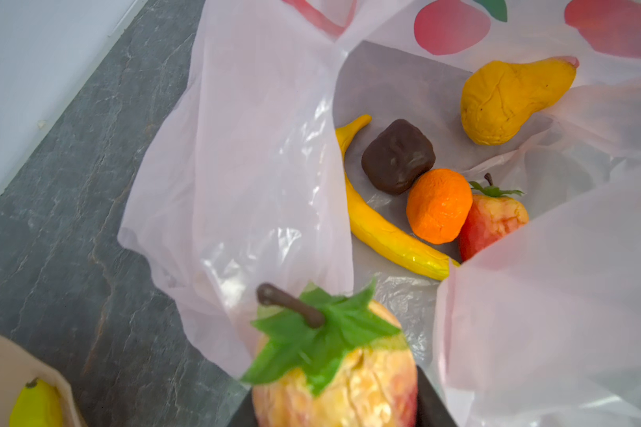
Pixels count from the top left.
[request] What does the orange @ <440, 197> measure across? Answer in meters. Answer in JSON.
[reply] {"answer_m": 0.049}
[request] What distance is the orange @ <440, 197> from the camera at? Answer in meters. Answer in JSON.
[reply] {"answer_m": 0.211}
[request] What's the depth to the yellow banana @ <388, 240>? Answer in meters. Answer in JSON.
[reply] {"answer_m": 0.227}
